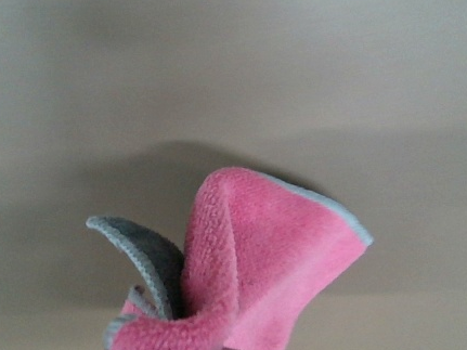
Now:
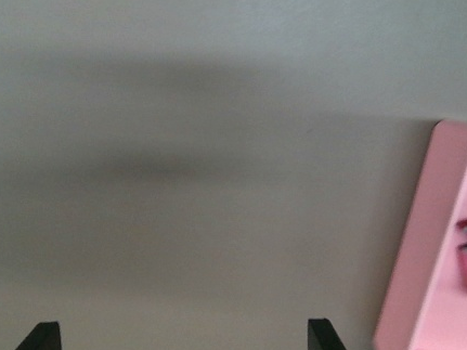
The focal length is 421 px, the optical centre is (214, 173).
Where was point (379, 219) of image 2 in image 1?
out of view
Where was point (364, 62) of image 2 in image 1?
out of view
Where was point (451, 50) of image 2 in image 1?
out of view
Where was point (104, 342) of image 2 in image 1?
out of view
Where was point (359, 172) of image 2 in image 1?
out of view
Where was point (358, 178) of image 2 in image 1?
out of view
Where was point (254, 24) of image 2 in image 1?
out of view
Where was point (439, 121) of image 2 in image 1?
out of view
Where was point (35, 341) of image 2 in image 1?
on the gripper
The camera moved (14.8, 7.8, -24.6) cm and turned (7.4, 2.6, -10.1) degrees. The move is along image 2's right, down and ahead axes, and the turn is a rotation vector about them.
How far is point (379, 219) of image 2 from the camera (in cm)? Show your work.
In image 1: out of view, so can't triangulate
Depth by eye ≈ 49.0 cm
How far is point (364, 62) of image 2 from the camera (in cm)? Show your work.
In image 1: out of view, so can't triangulate
Depth by eye ≈ 43.7 cm
